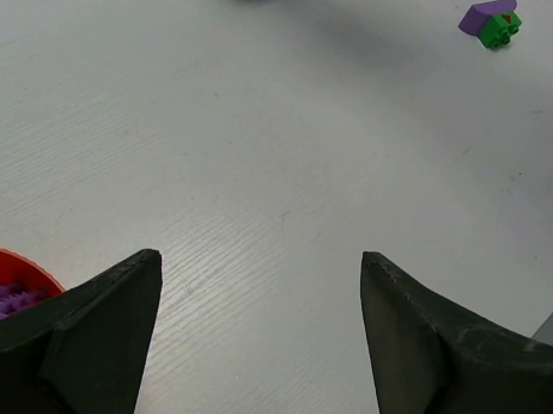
Input: Please estimate how far the spot at pixel column 211, row 263 lies from the spot at pixel column 284, row 194. (Unit: millimeters) A rough figure will do.
Output: The distance separating the spot at pixel column 211, row 263 and the spot at pixel column 284, row 194 is roughly 89 millimeters.
Input: how far away is the spot at pixel column 284, row 194 from the camera in this shot
(Unit: millimeters) A rough figure will do.
Output: The range from the camera to the spot at pixel column 284, row 194 is 411 millimeters.
Input: So how much further back is the spot at pixel column 546, row 105 than the spot at pixel column 61, row 411, then? (Unit: millimeters) A rough figure will do.
Output: How much farther the spot at pixel column 546, row 105 is than the spot at pixel column 61, row 411 from the camera: 433 millimeters.
Input: If you stretched a string from the spot at pixel column 524, row 67 straight to the spot at pixel column 61, row 411, how long would it be? (Unit: millimeters) A rough figure will do.
Output: Measured point to point, the spot at pixel column 524, row 67 and the spot at pixel column 61, row 411 are 592 millimeters apart.
Input: Tell me if the spot at pixel column 524, row 67 is nearer to the camera than 300 millimeters.
Output: no
Input: What's the distance from my viewpoint to the spot at pixel column 67, row 215? (Unit: millimeters) A rough figure will do.
Output: The spot at pixel column 67, row 215 appears at a camera distance of 368 millimeters.
Input: Please compute the straight-line distance between the spot at pixel column 200, row 399 and the spot at pixel column 546, row 105. (Unit: millimeters) A rough figure will do.
Output: Going straight from the spot at pixel column 200, row 399 to the spot at pixel column 546, row 105 covers 470 millimeters.
